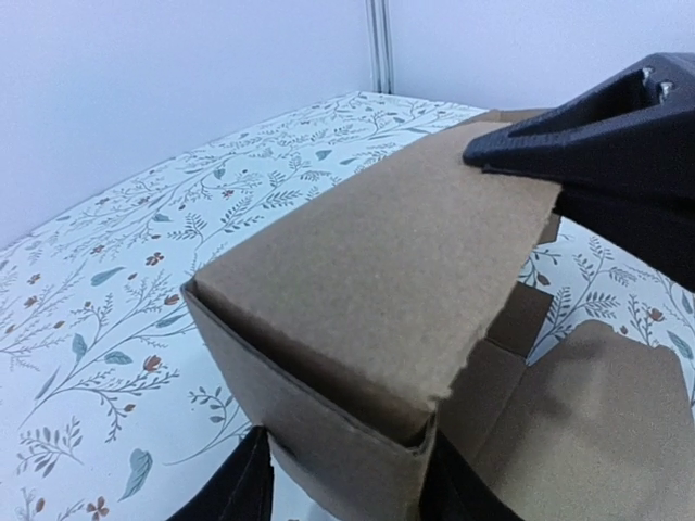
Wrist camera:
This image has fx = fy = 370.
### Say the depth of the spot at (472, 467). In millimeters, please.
Approx. 125 millimeters

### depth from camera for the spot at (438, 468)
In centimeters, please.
Approx. 7.3 centimeters

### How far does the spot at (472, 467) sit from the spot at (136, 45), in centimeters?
Approx. 52.7 centimeters

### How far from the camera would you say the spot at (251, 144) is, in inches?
Approx. 18.2 inches

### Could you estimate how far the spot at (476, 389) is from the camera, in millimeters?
Approx. 155 millimeters

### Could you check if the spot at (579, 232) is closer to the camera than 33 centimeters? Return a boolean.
True

